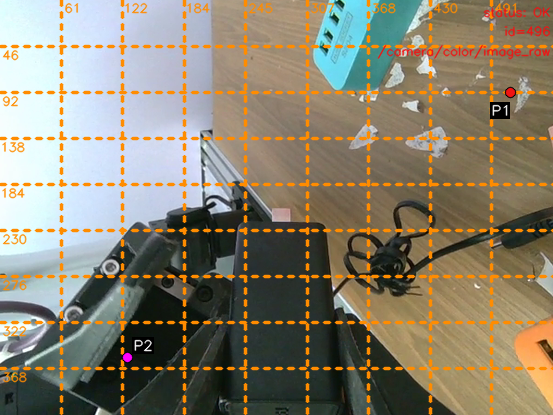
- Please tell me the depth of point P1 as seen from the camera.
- 174 mm
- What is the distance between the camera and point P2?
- 145 mm
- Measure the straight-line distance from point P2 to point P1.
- 211 mm
